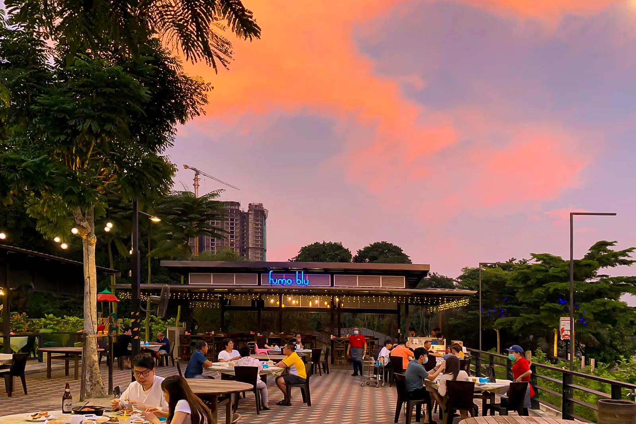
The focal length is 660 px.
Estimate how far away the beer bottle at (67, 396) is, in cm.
535.5
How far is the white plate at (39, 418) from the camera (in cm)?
508.2
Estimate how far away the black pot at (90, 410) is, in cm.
526.6
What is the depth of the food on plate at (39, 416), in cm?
514.5
